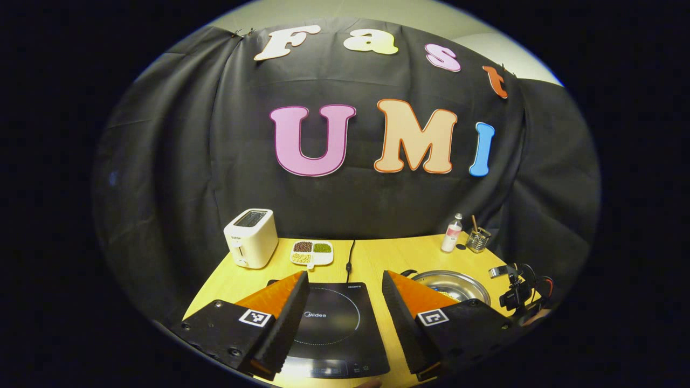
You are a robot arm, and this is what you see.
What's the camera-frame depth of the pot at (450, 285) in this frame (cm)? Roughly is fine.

37 cm or so.

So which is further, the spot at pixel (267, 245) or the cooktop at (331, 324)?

That's the spot at pixel (267, 245).

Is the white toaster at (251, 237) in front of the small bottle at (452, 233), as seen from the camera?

Yes

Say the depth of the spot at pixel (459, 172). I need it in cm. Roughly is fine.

The spot at pixel (459, 172) sits about 63 cm away.

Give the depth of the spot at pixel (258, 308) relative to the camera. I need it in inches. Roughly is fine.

It's about 3 in away.

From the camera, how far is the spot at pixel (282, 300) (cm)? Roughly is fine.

Somewhere near 9 cm.

